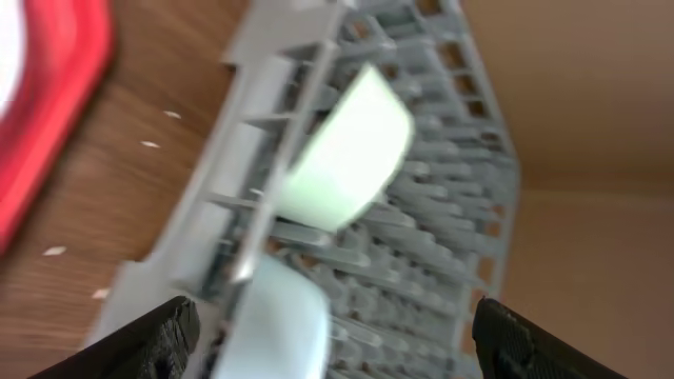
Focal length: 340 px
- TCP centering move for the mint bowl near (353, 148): right by 0.4 inches, up by 0.6 inches
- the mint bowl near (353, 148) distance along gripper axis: 3.9 inches
